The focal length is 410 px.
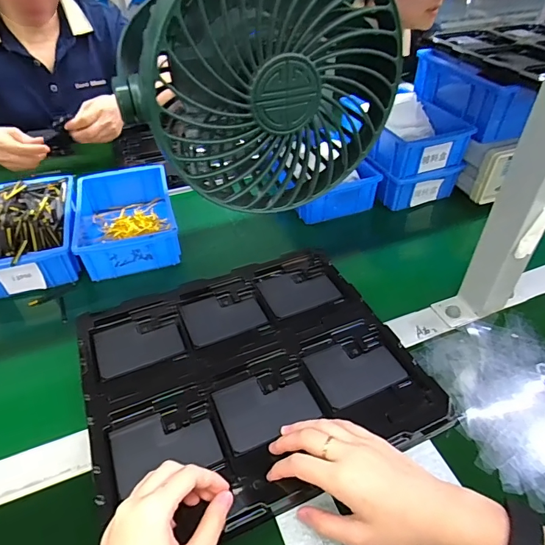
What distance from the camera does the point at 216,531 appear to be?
0.306m

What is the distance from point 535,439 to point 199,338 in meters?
0.360

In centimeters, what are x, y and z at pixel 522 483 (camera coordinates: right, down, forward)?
(22.7, 19.2, 37.5)

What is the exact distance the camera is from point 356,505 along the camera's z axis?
30.9 centimetres

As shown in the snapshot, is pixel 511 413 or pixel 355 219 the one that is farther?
pixel 355 219

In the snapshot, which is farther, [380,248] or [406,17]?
[406,17]

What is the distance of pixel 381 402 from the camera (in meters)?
0.413

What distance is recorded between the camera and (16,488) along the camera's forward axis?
0.378 metres

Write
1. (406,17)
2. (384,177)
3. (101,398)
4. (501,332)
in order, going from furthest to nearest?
(406,17), (384,177), (501,332), (101,398)

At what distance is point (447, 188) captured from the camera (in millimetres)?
720

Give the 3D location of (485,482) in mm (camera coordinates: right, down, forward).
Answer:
(195, 192, 378)

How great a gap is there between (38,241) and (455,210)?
2.175ft

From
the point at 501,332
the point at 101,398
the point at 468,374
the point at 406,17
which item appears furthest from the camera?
the point at 406,17

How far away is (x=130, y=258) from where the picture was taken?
56.6 cm

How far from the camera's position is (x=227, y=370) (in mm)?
435

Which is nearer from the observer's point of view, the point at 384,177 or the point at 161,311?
the point at 161,311

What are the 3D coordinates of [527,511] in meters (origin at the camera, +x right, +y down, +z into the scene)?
(0.195, 0.183, 0.316)

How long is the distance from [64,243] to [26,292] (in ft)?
0.302

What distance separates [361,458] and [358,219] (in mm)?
469

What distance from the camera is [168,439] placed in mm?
384

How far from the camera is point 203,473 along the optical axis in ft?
1.074

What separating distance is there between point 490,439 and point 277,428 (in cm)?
20.9

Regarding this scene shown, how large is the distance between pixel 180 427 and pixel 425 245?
52.8 centimetres
